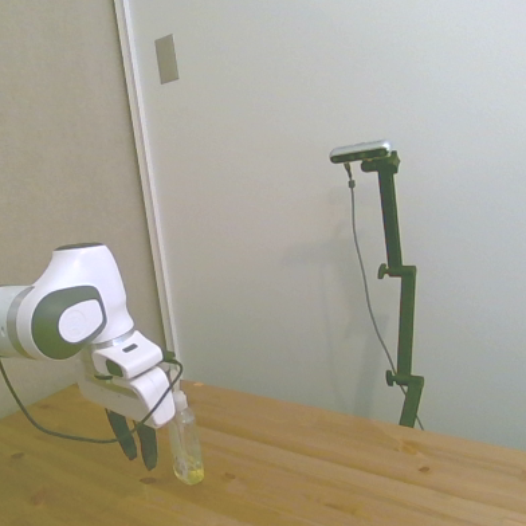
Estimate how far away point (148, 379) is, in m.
0.702
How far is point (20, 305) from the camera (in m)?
0.639
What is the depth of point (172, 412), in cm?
72.0
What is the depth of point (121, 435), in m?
0.821
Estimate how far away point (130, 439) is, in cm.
83.4
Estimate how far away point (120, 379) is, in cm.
71.4
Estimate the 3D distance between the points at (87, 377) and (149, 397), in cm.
16.3
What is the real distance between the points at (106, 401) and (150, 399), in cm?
12.4
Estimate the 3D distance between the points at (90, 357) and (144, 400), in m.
0.097
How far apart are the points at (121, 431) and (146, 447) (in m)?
0.065
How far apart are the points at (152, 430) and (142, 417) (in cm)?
5.3
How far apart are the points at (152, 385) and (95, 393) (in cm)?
15.0
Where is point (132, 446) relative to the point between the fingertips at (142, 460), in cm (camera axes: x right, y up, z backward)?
-1.8, 1.9, -1.5
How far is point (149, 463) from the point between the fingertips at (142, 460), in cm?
3.8
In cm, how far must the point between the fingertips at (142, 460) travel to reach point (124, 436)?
4.7
